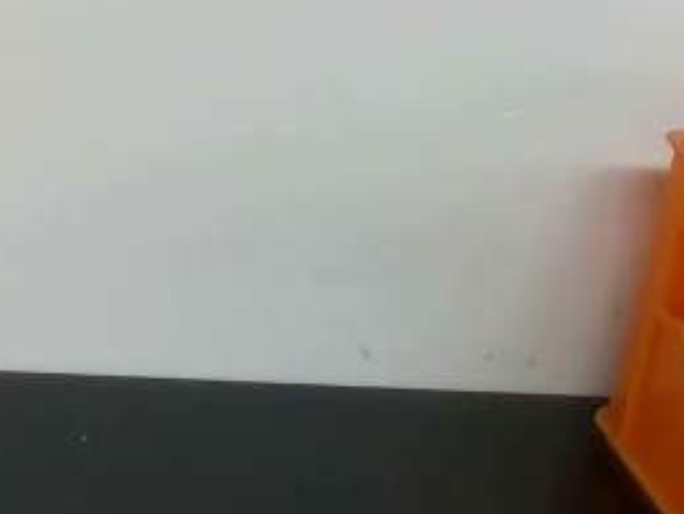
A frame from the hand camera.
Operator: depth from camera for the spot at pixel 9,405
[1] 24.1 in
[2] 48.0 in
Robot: [1] 24.1 in
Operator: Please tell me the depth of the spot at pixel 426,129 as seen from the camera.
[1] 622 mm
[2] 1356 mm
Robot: [1] 622 mm
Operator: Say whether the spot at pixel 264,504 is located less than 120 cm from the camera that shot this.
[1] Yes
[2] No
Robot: [1] Yes
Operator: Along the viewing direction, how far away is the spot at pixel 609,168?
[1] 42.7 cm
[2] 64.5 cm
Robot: [2] 64.5 cm
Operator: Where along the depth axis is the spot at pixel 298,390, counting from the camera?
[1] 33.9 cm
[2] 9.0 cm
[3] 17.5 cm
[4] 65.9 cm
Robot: [4] 65.9 cm
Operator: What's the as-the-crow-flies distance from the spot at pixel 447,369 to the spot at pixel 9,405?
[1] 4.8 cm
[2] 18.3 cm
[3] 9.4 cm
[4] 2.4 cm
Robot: [2] 18.3 cm
